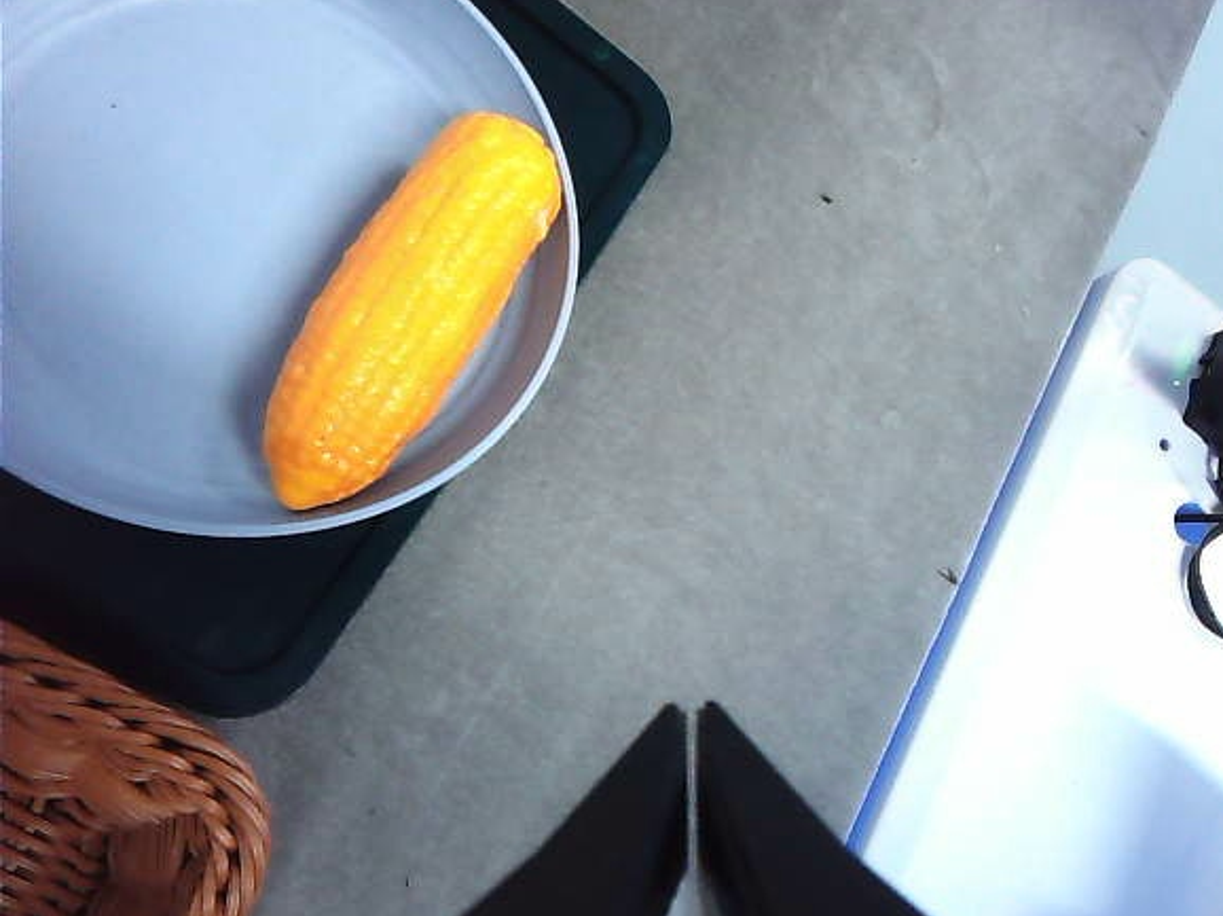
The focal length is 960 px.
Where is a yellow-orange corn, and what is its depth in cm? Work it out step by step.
Location: (420, 286)
Edges: (281, 499), (526, 126)
Size in the image = √((526 - 281)² + (499 - 126)²) = 446 px
Real size ≈ 13.9 cm
Distance = focal length × real size / size in the image = 960 × 13.9 / 446 = 29.9 cm
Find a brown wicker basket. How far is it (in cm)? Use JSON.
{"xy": [134, 819], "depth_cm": 25.1}
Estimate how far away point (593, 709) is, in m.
0.333
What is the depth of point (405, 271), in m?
0.284
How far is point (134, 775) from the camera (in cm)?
23.9
